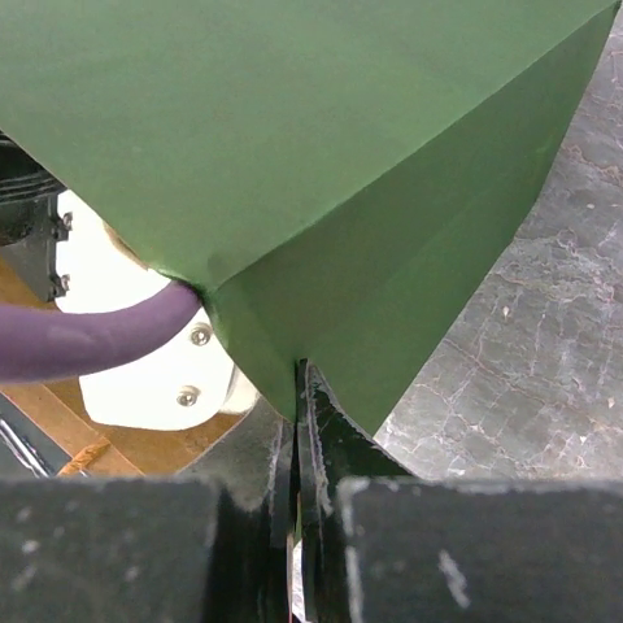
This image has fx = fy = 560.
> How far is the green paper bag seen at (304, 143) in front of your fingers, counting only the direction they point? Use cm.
2.3 cm
